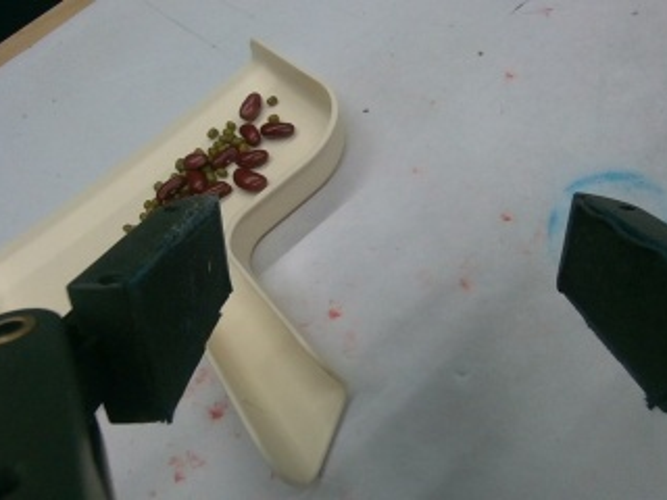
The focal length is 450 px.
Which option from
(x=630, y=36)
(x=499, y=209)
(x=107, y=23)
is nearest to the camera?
(x=499, y=209)

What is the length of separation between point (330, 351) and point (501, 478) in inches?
2.53

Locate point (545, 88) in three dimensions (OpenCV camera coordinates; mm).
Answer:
(88, -67, 180)

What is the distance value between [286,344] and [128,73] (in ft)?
0.720

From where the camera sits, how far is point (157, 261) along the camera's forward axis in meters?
0.079

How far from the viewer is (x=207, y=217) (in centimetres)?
9.9

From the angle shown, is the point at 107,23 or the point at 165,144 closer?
the point at 165,144

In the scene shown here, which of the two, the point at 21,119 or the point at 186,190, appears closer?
the point at 186,190

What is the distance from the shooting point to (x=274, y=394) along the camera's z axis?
15.2 centimetres

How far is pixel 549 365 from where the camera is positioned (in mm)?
129

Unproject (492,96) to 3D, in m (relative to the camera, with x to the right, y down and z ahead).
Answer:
(0.068, -0.065, 0.187)

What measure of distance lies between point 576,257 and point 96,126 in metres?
0.267

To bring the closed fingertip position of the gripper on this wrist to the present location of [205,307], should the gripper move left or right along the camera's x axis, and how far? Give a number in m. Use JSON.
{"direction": "left", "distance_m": 0.040}

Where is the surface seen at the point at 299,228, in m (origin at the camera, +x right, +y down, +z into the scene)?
(-0.013, -0.009, 0.184)

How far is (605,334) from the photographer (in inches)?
3.30

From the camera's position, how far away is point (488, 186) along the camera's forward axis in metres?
0.165

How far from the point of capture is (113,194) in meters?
0.233

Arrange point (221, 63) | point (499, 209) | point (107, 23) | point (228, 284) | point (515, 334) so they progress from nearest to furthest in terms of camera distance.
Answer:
1. point (228, 284)
2. point (515, 334)
3. point (499, 209)
4. point (221, 63)
5. point (107, 23)

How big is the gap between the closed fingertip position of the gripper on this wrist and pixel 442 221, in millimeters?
64

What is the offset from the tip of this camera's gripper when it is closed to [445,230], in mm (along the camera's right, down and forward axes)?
(27, -3, 55)

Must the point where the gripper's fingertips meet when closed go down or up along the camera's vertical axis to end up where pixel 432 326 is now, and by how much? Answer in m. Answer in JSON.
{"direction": "down", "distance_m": 0.030}

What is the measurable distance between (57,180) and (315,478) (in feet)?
0.699

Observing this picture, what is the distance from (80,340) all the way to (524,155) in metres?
0.155

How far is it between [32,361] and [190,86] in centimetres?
22.6

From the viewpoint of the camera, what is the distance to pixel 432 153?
0.182m

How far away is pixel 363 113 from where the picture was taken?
0.675ft

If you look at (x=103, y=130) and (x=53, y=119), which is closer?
(x=103, y=130)
